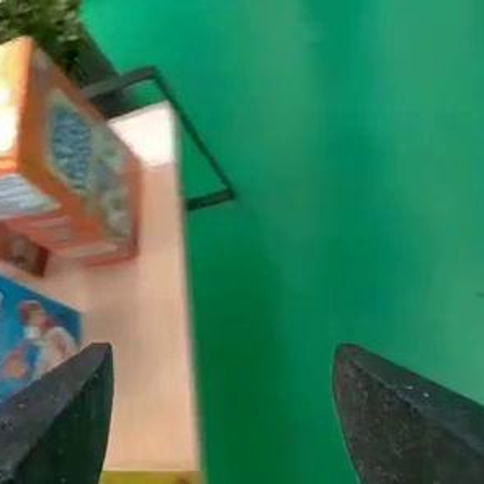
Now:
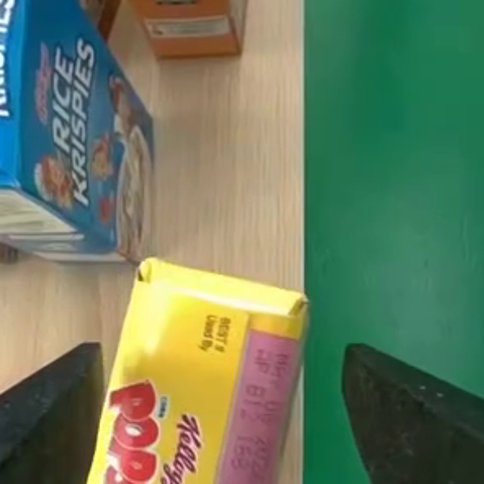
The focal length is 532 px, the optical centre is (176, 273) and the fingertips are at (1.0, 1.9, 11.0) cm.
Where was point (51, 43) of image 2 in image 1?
out of view
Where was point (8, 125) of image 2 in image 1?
out of view
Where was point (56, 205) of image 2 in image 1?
out of view
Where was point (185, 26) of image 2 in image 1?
[87, 249]
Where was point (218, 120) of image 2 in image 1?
[126, 306]
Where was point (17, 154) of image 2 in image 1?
out of view
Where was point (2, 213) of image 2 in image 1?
out of view
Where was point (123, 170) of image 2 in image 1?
[40, 364]
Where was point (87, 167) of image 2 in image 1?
out of view
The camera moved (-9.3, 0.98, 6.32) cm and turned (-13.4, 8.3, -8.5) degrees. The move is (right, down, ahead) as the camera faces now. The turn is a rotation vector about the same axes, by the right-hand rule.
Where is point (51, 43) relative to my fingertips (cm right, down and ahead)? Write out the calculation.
In image 1: out of view, so can't triangulate
Depth by eye ≈ 15.1 cm
Right of the camera = (x - centre x) × depth / focal length = (51 - 176) × 15.1 / 532 = -3.5 cm
Down from the camera = (y - centre y) × depth / focal length = (43 - 273) × 15.1 / 532 = -6.5 cm
Offset = (right, down, depth) - fingertips = (-3.5, -6.5, 15.1) - (1.0, 1.9, 11.0) = (-4.5, -8.4, 4.1) cm
Is that point where the fingertips would close? no
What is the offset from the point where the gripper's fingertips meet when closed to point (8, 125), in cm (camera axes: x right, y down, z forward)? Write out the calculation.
In image 1: out of view, so can't triangulate
Depth by eye ≈ 12.9 cm
Right of the camera = (x - centre x) × depth / focal length = (8 - 176) × 12.9 / 532 = -4.1 cm
Down from the camera = (y - centre y) × depth / focal length = (125 - 273) × 12.9 / 532 = -3.6 cm
Offset = (right, down, depth) - fingertips = (-4.1, -3.6, 12.9) - (1.0, 1.9, 11.0) = (-5.1, -5.5, 1.9) cm
Is that point where the fingertips would close? no
